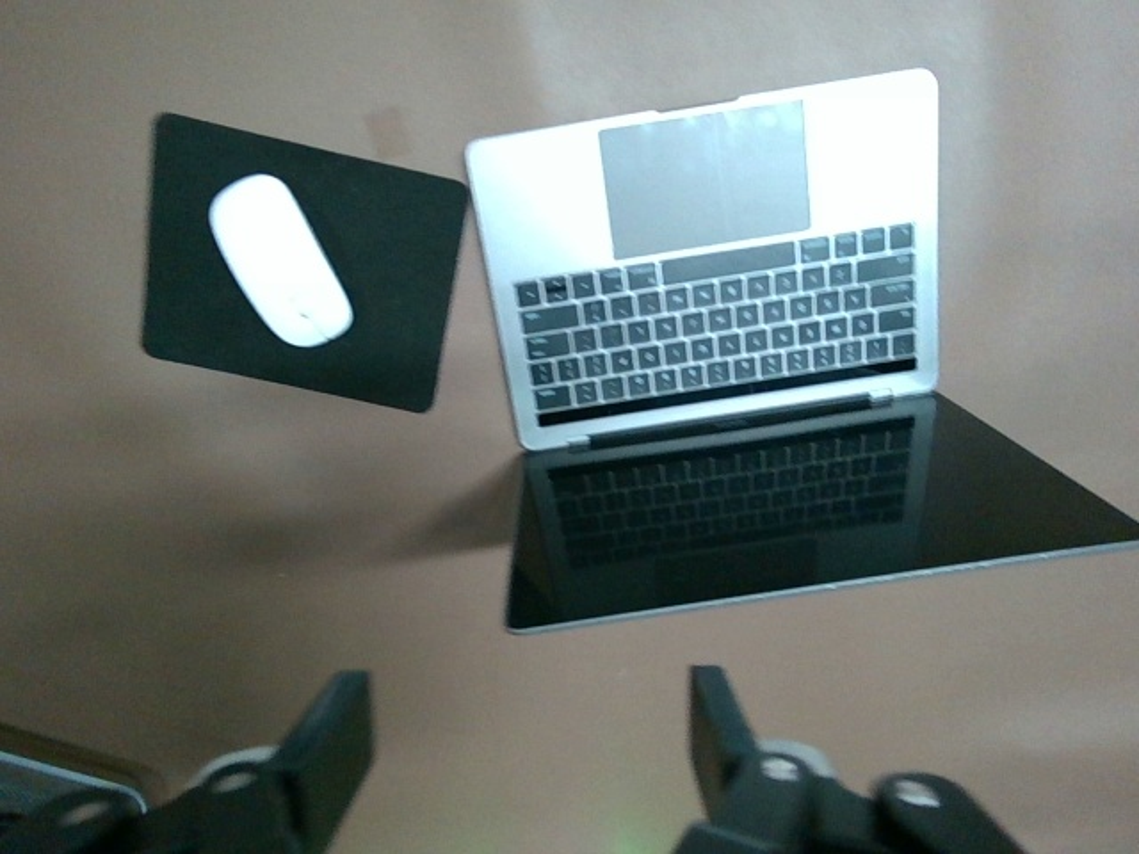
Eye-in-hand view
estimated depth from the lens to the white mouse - 0.439 m
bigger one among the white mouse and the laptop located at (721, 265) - the laptop
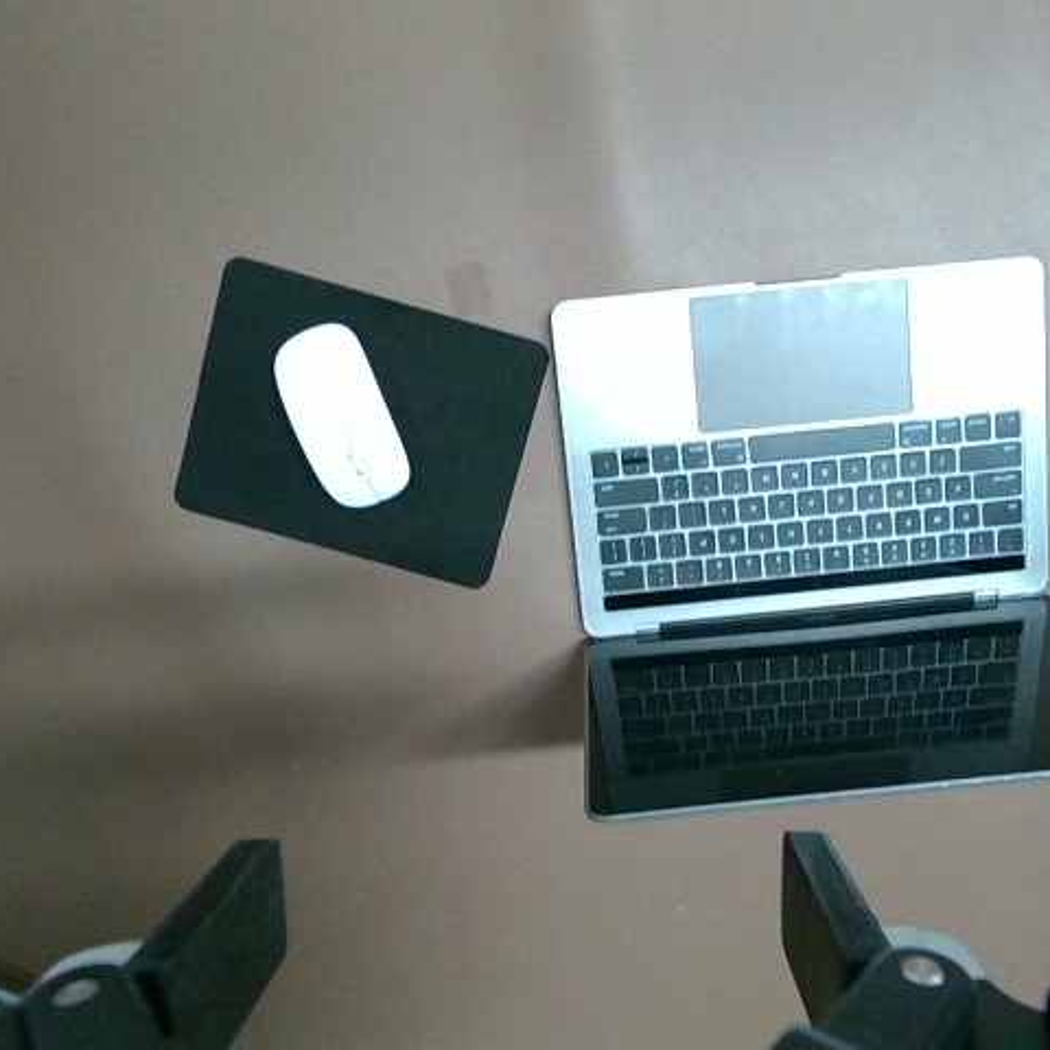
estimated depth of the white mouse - 0.507 m
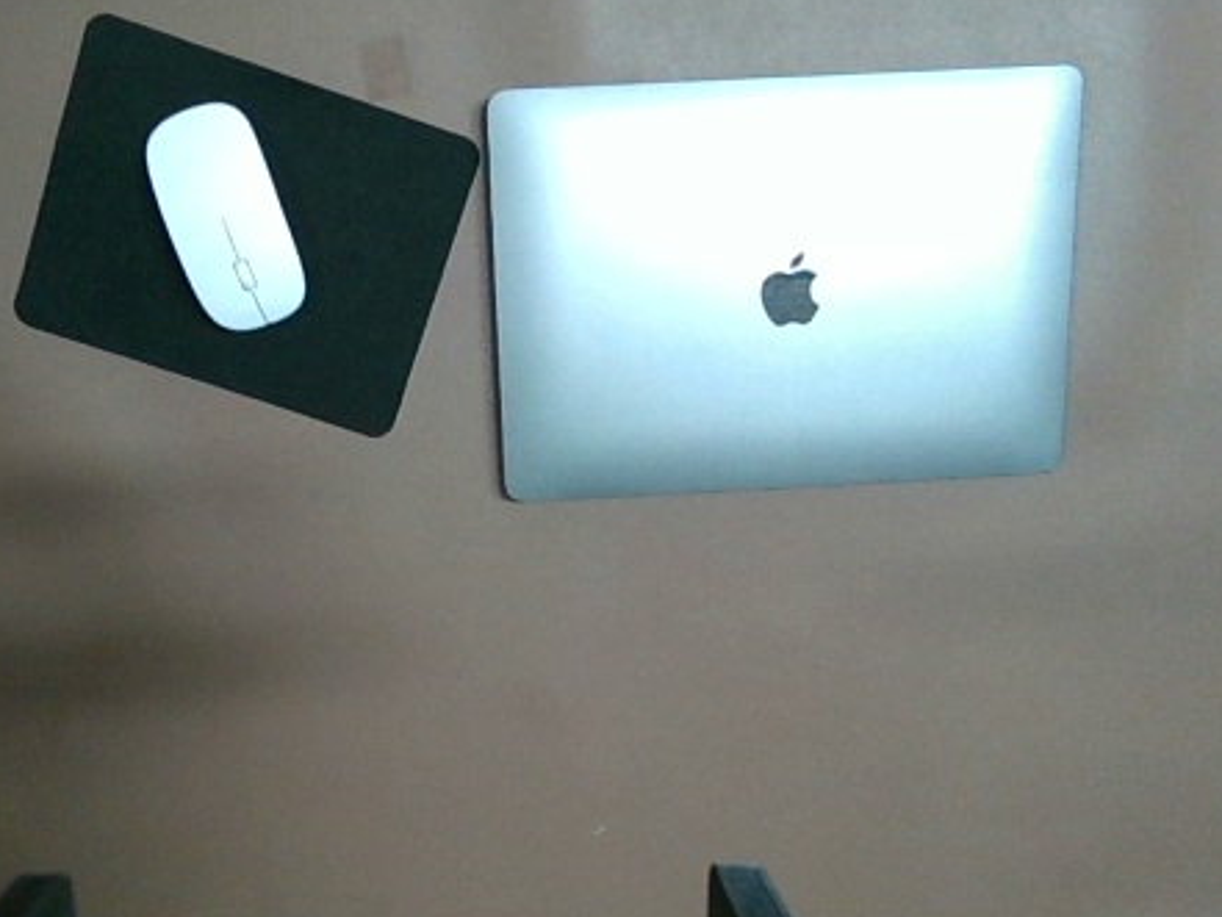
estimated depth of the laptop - 0.555 m
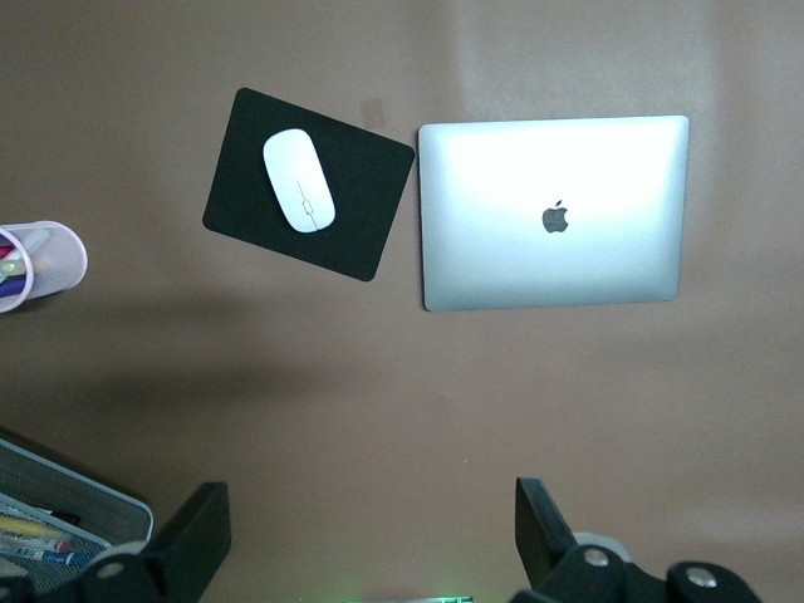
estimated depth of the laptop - 0.554 m
